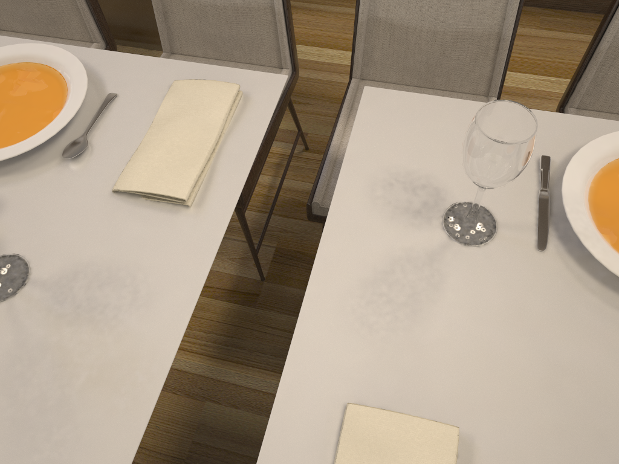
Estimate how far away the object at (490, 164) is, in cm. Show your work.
Edges: (510, 101), (471, 245)
True size ~ 20.8 cm
Size in the image = sqrt((510 - 471)**2 + (245 - 101)**2) = 149 px
Focal length ~ 540 px
Distance = focal length * true size / size in the image = 540 * 20.8 / 149 = 75.4 cm
